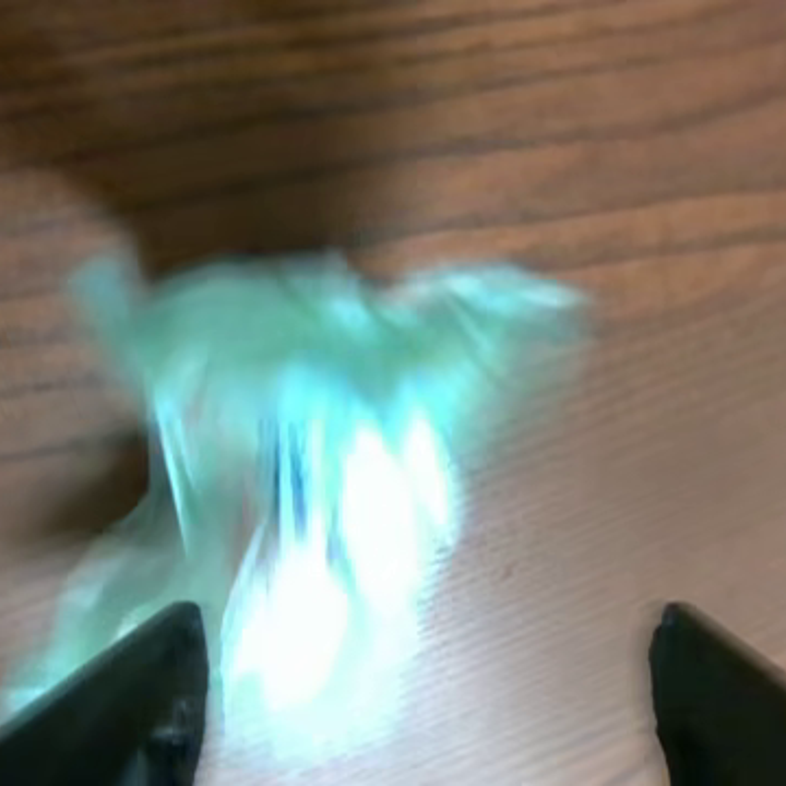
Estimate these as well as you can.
Input: How far does the green packet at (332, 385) sit to either side of the jaws?
Output: 2.1 centimetres to the left.
Input: Distance of the green packet from the lens?
Output: 17.4 centimetres.
